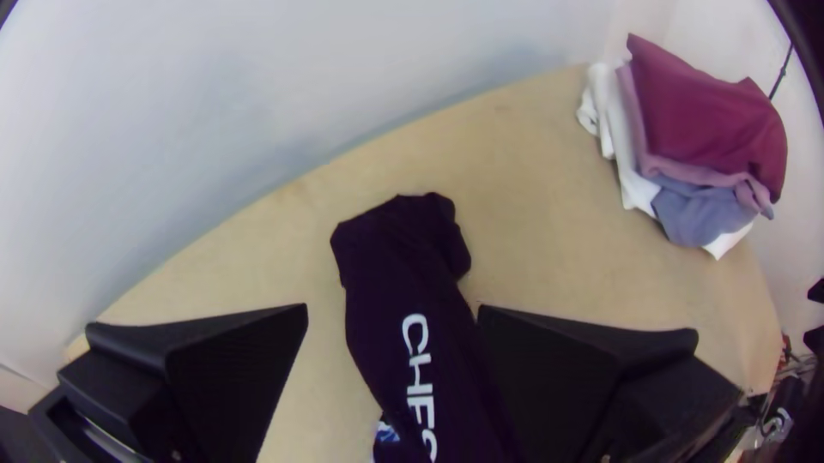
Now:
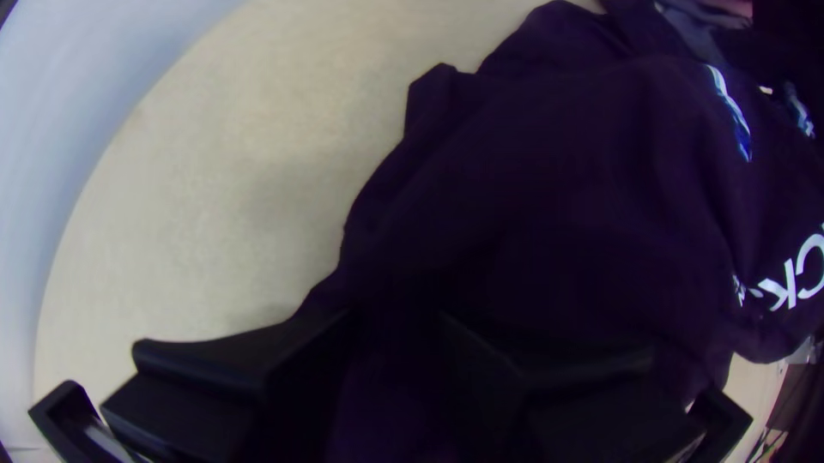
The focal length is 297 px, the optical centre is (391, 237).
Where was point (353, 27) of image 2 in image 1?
[463, 199]
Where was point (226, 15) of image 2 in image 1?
[376, 143]
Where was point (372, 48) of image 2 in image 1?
[472, 218]
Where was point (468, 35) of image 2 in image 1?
[522, 220]
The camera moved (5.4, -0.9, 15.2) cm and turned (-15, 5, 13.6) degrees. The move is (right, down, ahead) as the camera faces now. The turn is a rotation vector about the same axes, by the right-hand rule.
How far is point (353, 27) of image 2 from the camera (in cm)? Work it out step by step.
Same point in image 1: (463, 199)
Lens distortion: too large to triangulate
Estimated depth ≈ 14.7 cm
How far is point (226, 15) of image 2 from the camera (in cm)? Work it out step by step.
Same point in image 1: (376, 143)
Lens distortion: too large to triangulate
Estimated depth ≈ 17.2 cm
